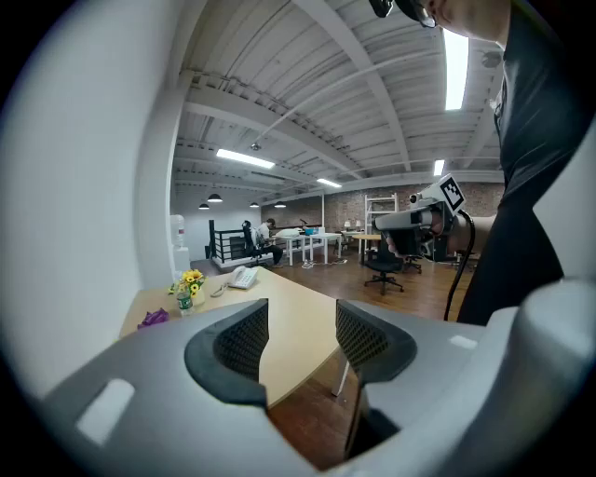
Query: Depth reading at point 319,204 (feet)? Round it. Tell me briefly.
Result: 19 ft or so.
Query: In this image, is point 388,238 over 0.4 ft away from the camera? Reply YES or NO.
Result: YES
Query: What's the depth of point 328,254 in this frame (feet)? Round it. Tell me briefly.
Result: Looks like 15 ft.
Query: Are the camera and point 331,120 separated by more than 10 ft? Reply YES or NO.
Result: NO
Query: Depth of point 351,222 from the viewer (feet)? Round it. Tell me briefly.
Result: The camera is 17 ft from point 351,222.
